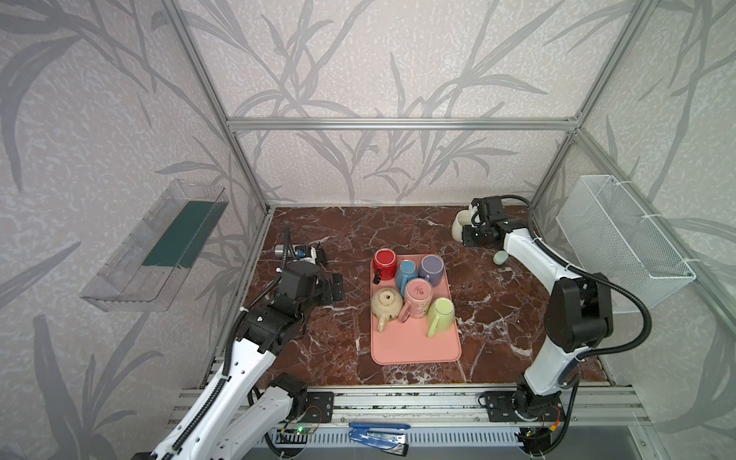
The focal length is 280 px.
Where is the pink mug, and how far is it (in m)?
(418, 289), 0.856 m
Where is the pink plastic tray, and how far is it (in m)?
(442, 290), 0.982 m
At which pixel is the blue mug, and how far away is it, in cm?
(407, 269), 91.0 cm
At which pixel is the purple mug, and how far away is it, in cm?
(432, 265), 94.6 cm
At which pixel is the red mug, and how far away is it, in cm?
(385, 258), 96.1 cm
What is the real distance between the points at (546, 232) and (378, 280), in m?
0.761
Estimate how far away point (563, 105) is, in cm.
94.1
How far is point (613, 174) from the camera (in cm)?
80.7
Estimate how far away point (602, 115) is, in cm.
88.8
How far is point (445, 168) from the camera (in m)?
1.151
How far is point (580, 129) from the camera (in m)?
0.965
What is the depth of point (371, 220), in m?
1.194
